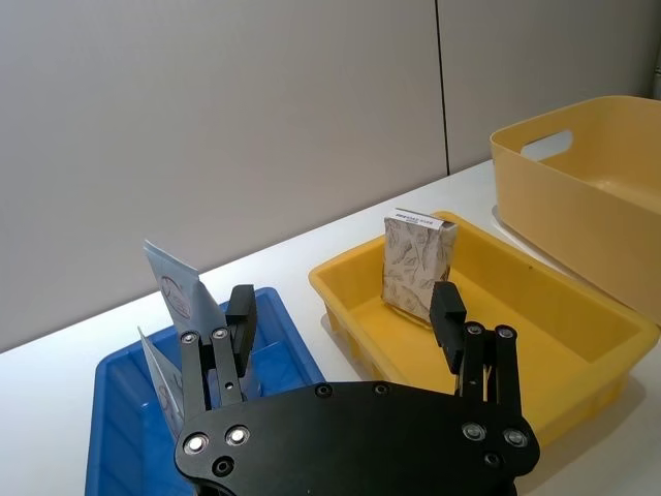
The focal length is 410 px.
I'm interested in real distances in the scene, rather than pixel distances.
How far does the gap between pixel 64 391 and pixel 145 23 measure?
403 mm

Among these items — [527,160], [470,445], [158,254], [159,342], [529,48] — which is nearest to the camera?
[470,445]

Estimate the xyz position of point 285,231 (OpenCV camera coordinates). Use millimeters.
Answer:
(-67, -26, 622)

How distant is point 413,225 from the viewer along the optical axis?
384 mm

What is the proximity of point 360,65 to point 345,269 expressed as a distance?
30.0 centimetres

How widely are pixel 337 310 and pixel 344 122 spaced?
0.320 meters

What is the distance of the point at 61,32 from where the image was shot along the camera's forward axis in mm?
393

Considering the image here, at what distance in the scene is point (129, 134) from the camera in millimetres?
461

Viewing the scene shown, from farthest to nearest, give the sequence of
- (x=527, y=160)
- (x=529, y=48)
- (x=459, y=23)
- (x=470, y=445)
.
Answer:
(x=529, y=48)
(x=459, y=23)
(x=527, y=160)
(x=470, y=445)

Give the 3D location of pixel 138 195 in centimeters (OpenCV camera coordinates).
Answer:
(-23.3, -6.5, 49.6)

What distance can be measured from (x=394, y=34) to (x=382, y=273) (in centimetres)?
34.6

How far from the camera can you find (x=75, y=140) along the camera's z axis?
0.438 m

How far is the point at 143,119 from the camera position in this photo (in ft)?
1.512

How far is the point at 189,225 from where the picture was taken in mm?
544

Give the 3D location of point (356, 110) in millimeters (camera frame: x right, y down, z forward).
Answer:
(40, -202, 588)

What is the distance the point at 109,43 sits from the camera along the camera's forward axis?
1.362 feet

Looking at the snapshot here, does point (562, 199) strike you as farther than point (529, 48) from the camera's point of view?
No

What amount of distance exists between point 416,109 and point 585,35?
367mm

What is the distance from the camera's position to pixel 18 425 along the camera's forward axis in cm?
41.1

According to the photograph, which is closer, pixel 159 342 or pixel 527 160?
pixel 159 342

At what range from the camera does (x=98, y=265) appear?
1.670 feet

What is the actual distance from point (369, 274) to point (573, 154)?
362mm

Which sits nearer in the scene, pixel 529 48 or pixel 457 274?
pixel 457 274
